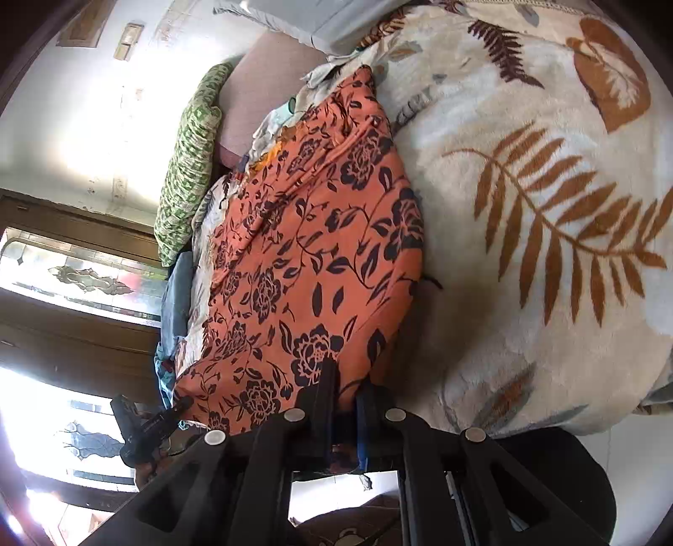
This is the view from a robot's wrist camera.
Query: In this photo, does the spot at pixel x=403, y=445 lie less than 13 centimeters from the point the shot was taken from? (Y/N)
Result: Y
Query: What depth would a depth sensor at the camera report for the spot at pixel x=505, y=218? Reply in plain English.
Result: The camera sees the spot at pixel x=505, y=218 at a depth of 13.2 centimeters.
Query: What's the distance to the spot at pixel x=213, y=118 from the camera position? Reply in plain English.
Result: The spot at pixel x=213, y=118 has a depth from the camera of 52.1 centimeters.
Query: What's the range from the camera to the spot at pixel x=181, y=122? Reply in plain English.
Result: The spot at pixel x=181, y=122 has a depth from the camera of 53.8 centimeters.
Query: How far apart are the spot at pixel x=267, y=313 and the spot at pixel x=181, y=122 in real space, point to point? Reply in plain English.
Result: A straight line from the spot at pixel x=267, y=313 to the spot at pixel x=181, y=122 would be 70.7 centimeters long.
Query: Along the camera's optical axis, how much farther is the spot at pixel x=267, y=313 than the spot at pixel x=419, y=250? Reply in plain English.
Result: The extra depth of the spot at pixel x=267, y=313 over the spot at pixel x=419, y=250 is 14.6 centimeters.
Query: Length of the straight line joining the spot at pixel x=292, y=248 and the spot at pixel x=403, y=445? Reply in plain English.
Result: The spot at pixel x=292, y=248 and the spot at pixel x=403, y=445 sit about 26.8 centimeters from each other.
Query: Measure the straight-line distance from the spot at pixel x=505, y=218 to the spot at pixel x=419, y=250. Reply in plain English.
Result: The distance separating the spot at pixel x=505, y=218 and the spot at pixel x=419, y=250 is roughly 6.3 centimeters.
